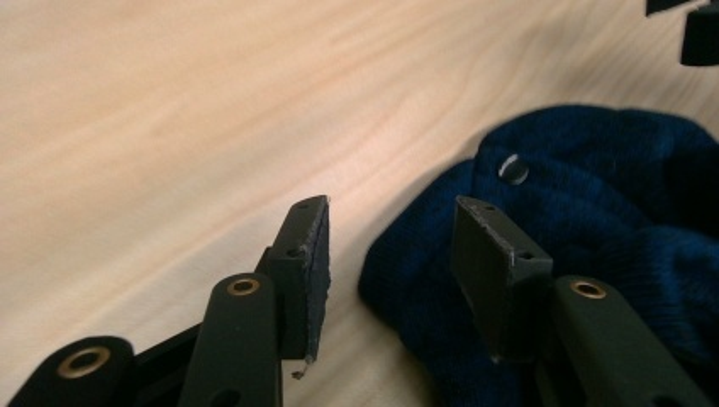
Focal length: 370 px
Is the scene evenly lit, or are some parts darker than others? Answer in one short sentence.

The lighting is uneven, with the pale wood bright in places and darker shadows around the fabric.

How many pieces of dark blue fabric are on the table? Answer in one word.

One

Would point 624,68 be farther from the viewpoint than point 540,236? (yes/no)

yes

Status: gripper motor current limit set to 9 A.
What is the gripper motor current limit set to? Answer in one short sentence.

The gripper motor current limit is set to 9 A.

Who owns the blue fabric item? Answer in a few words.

Can't tell from the photo.

